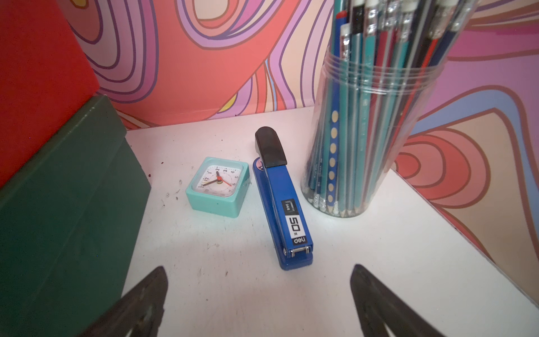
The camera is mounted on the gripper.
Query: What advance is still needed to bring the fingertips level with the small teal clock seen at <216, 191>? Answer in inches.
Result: Close to 4.6 inches.
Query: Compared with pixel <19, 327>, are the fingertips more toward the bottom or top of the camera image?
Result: The fingertips are nearer the top of the camera image than pixel <19, 327>.
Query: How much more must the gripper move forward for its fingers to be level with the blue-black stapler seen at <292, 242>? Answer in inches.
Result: 2.3 inches in the pointing direction.
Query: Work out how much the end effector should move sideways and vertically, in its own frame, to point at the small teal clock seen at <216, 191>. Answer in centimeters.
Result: It's 5.2 centimeters to the left and 2.9 centimeters down in the gripper's frame.
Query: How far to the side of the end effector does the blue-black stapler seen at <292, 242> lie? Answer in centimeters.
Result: I'd say 2.7 centimeters to the right.
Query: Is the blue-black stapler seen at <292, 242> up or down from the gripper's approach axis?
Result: You'd move down.
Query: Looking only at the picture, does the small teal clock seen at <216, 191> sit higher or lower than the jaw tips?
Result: The small teal clock seen at <216, 191> is higher in the picture.
